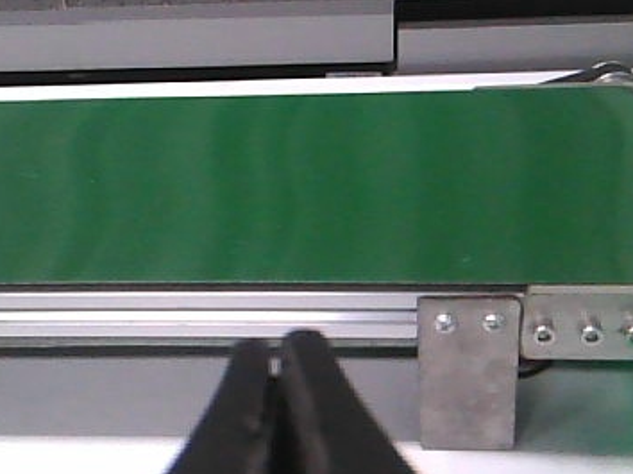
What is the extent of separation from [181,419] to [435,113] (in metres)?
0.175

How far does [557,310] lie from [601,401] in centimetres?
7.5

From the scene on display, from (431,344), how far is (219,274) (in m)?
0.077

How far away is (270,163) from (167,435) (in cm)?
11.7

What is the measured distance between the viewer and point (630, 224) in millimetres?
324

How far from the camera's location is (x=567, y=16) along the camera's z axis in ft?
1.931

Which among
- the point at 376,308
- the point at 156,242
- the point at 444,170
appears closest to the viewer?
the point at 376,308

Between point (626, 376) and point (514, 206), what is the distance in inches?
3.32

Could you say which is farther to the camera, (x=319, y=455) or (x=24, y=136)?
(x=24, y=136)

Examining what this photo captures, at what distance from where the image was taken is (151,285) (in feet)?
1.003

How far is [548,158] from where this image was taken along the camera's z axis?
14.40 inches

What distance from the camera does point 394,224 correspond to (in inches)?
13.01

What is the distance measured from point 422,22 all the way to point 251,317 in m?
0.349

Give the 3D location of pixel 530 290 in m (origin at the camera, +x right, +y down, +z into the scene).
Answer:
(0.070, 0.017, 0.295)

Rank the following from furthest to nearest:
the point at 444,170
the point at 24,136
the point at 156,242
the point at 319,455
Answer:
the point at 24,136 → the point at 444,170 → the point at 156,242 → the point at 319,455

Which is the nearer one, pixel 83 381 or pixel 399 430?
pixel 399 430

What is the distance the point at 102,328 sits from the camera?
0.312 metres

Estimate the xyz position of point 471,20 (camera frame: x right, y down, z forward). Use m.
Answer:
(0.105, -0.146, 0.593)

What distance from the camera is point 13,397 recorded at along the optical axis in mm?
362

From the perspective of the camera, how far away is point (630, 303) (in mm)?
292

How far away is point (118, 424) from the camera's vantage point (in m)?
0.349

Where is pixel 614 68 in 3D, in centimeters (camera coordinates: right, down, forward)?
(19.3, -11.0, 57.8)

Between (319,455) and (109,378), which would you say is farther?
(109,378)
